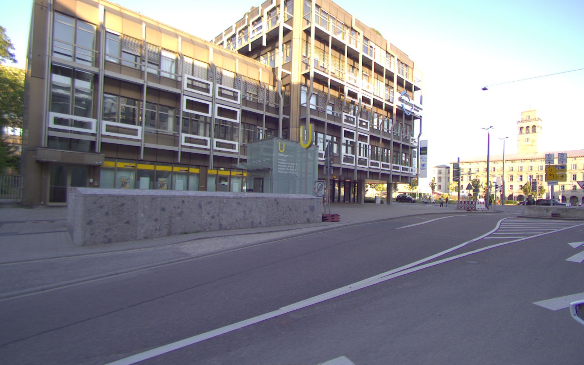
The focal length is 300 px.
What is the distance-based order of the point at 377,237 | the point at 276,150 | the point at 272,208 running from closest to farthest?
1. the point at 377,237
2. the point at 272,208
3. the point at 276,150

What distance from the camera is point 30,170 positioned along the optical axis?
16906 mm

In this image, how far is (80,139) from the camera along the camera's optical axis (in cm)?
2146

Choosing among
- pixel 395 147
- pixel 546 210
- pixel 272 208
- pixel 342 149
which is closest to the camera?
pixel 272 208

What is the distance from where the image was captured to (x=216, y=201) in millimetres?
9682

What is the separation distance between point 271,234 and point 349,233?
249 centimetres

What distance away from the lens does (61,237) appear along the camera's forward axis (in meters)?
8.21

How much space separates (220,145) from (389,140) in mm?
22352

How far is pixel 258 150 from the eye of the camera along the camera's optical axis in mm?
17320

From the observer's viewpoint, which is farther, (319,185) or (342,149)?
(342,149)

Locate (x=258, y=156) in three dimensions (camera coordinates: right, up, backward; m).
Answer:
(-2.07, 1.60, -17.34)

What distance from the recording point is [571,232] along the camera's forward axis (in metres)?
11.2

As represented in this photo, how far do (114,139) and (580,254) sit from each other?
21936 mm

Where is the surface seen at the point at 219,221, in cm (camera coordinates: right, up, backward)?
(-242, -114, -974)

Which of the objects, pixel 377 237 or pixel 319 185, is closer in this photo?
pixel 377 237

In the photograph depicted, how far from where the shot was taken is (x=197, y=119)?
80.4 ft

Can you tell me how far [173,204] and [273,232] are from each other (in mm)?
3141

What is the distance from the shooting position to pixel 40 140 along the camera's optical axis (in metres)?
16.3

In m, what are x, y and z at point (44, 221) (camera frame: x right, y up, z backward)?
(-9.60, -1.38, -11.51)

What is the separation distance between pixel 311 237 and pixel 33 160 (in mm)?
17684

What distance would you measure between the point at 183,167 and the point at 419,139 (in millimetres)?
32770

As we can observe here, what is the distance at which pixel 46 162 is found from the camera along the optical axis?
57.1ft

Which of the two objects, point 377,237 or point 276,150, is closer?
point 377,237
